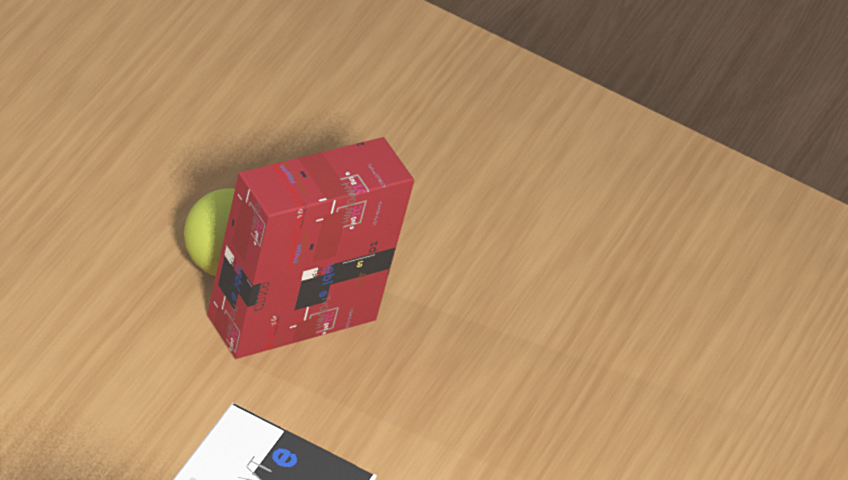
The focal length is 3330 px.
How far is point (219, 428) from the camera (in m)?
1.151
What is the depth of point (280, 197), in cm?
139.7
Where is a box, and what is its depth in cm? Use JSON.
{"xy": [309, 246], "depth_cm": 141.8}
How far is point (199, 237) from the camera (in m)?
1.460
